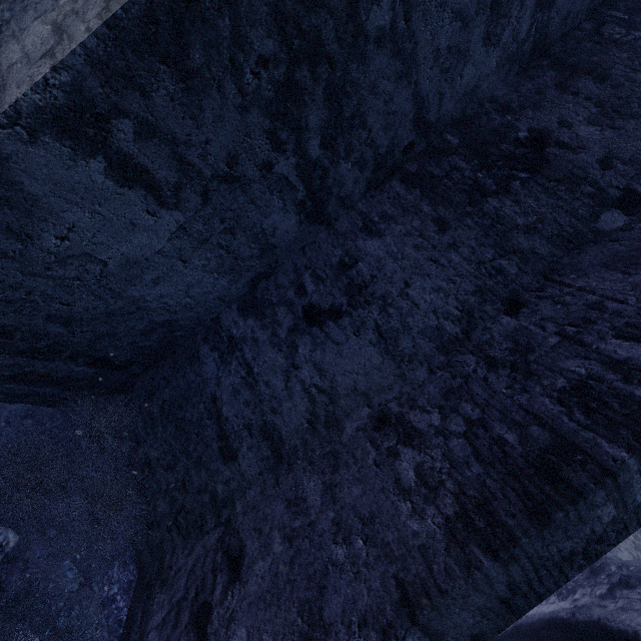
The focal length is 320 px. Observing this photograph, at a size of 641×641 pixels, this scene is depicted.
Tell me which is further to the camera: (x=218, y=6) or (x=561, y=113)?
(x=561, y=113)

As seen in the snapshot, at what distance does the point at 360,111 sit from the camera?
287 centimetres

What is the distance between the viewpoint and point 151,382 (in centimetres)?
388

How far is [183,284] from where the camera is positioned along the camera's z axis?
3229 mm

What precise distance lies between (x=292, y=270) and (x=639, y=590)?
7235 millimetres

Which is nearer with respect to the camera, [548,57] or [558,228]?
[558,228]

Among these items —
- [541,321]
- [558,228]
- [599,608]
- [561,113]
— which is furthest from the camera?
[599,608]

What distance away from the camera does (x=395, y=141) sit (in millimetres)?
3377

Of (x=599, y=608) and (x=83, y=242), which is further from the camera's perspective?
(x=599, y=608)

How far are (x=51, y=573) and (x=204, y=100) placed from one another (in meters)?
3.74

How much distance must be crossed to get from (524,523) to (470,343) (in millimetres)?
1448

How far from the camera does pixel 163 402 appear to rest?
3.73 m

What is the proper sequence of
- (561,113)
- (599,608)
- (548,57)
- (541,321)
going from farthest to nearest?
(599,608) → (548,57) → (561,113) → (541,321)

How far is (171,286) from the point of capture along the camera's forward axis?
10.4 feet

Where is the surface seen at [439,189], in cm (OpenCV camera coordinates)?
(129, -142, 349)

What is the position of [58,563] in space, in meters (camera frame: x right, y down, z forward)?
(-2.12, 1.96, 2.59)

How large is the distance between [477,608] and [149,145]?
3417mm

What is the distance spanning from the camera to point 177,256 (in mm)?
2941

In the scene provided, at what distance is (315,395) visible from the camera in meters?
3.17

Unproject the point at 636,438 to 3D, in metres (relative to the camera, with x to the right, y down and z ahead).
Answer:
(1.63, 0.61, 1.66)

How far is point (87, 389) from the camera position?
357cm

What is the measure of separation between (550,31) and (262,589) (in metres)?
5.88

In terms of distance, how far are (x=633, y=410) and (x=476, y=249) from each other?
183 centimetres
